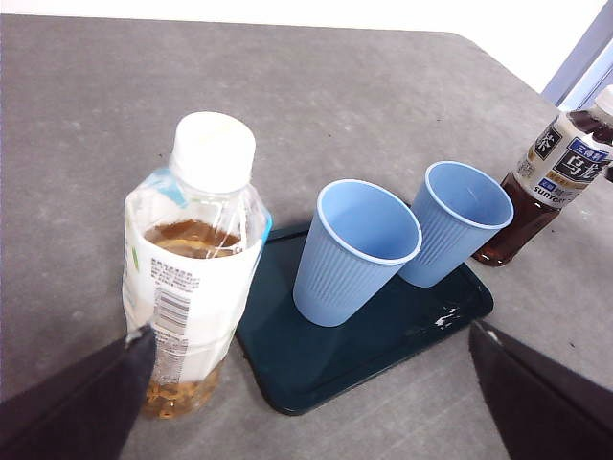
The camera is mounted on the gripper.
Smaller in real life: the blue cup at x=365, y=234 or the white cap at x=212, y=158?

the white cap

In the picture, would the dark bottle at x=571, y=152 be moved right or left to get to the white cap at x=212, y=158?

left

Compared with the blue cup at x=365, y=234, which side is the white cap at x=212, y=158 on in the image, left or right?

left

